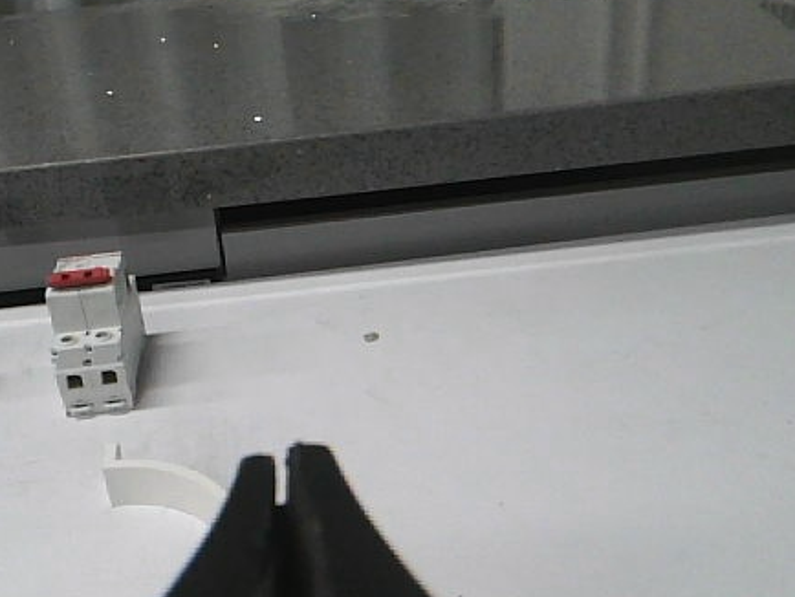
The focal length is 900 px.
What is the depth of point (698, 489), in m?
0.37
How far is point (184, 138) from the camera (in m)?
0.56
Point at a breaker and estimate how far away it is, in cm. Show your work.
Position in the image: (92, 295)
Endpoints: (89, 254), (104, 413)
Size in the image = √((104 - 89)² + (413 - 254)²) = 160 px
Physical size ≈ 8.4 cm
Distance from the camera = focal length · physical size / size in the image = 900 · 8.4 / 160 = 47.2 cm
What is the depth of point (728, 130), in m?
0.55
